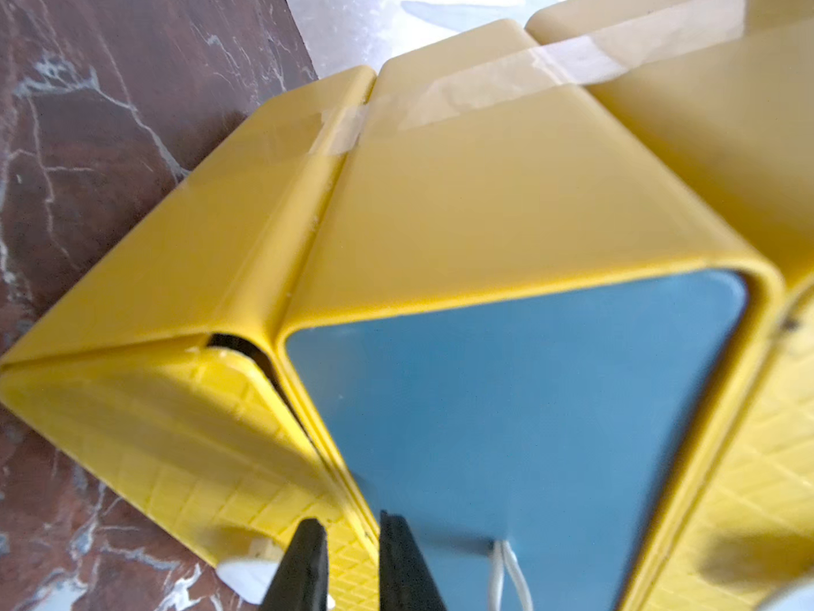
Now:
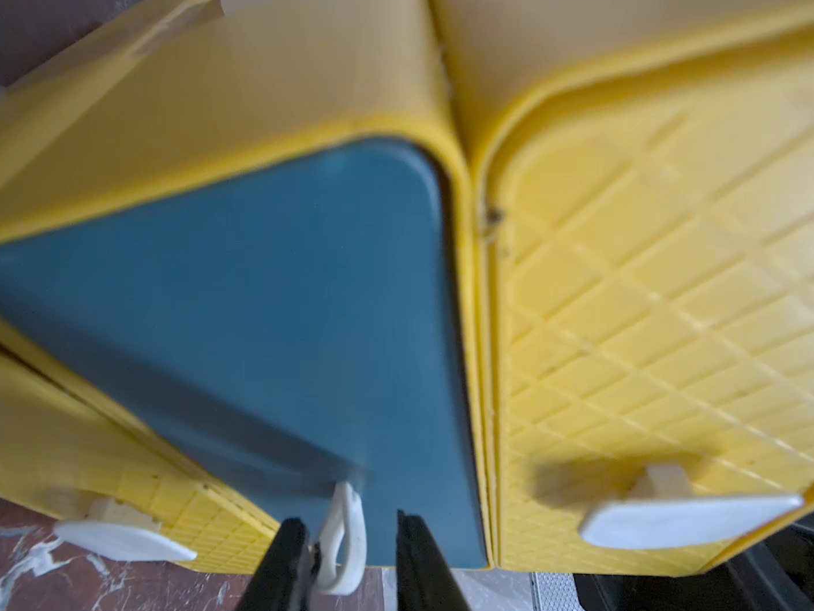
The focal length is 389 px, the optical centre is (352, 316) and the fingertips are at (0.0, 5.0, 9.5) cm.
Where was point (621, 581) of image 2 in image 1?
out of view
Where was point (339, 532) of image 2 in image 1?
[499, 589]
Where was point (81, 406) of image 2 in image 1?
[312, 451]
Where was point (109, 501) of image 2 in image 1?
[268, 542]
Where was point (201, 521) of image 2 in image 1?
[337, 569]
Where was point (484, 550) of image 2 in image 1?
out of view
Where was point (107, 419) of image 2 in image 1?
[324, 464]
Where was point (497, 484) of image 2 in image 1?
[668, 553]
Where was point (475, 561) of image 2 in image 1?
out of view
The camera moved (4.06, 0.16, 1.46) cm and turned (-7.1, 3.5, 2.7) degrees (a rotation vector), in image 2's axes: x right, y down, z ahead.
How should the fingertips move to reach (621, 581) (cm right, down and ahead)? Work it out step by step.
Match in image 1: out of view, so can't triangulate
Depth by eye ≈ 19.4 cm
Right of the camera ≈ 13.5 cm
Down from the camera ≈ 12.4 cm
Offset = (right, down, depth) - fingertips = (13.5, 12.4, 19.4) - (0.0, 5.0, 9.5) = (13.5, 7.4, 9.9) cm
Between the fingers? no
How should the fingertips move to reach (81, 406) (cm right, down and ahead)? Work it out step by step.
Match in image 1: (312, 451)
Lens distortion: small
Corrected for the turn = (312, 451) rotated by (7.1, -3.5, -2.7) degrees = (295, 402)
Shift in x = 295 - 81 = 214 px
Pixels from centre = 295 - 352 = -57 px
Depth = (focal length × move right - pixels from centre × move ahead) / shift = (389 × 4.06 - (-57) × 1.46) / 214 = (1579.34 - (-83.22)) / 214 = 1662.56 / 214 = 7.8 cm
Right of the camera = (x - centre x) × depth / focal length = (81 - 352) × 7.8 / 389 = -5.4 cm
Down from the camera = (y - centre y) × depth / focal length = (406 - 316) × 7.8 / 389 = 1.8 cm
Offset = (right, down, depth) - fingertips = (-5.4, 1.8, 7.8) - (0.0, 5.0, 9.5) = (-5.4, -3.2, -1.7) cm
Between the fingers? no
